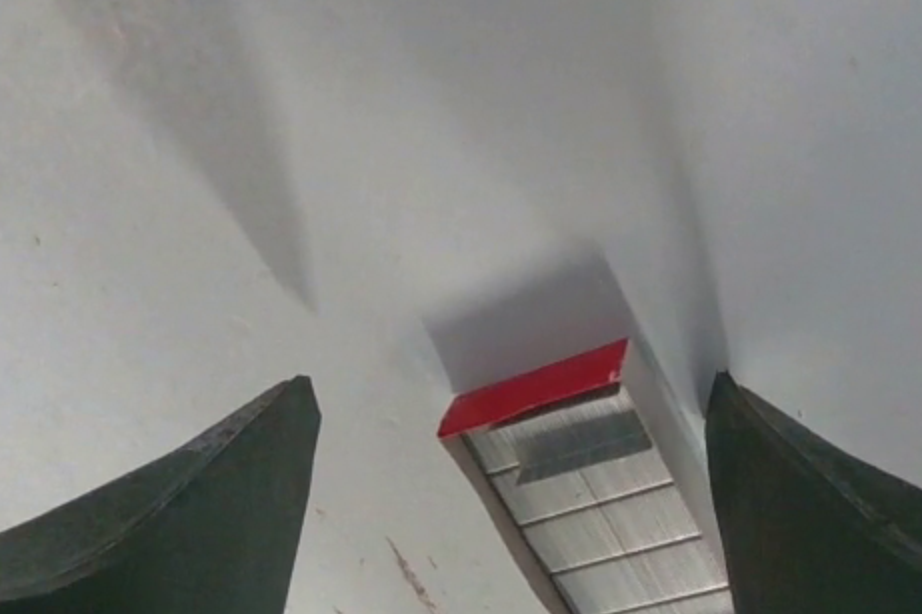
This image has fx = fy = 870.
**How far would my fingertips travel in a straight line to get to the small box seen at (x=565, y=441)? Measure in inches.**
0.5 inches

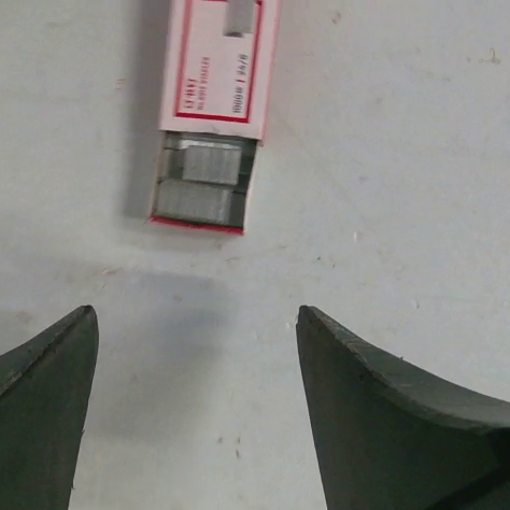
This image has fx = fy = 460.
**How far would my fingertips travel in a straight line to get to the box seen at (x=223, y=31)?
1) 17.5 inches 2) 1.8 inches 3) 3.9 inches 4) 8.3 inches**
3

